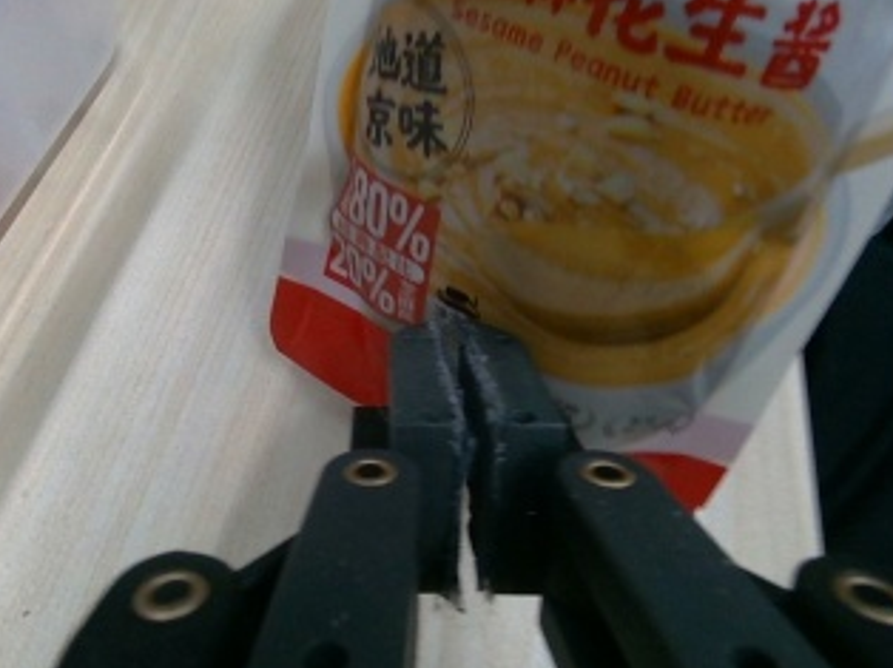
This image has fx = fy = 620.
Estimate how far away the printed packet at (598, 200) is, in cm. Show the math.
Physical span ≈ 8.6 cm
Edge pixels: (310, 131), (850, 261)
Span in the image = √((850 − 310)² + (261 − 131)²) = 555 px
Distance from the camera = focal length × physical span ÷ span in the image = 620 × 8.6 ÷ 555 = 9.6 cm
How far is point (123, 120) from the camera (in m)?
0.170
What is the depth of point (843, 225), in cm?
9.0
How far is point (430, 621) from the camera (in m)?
0.124
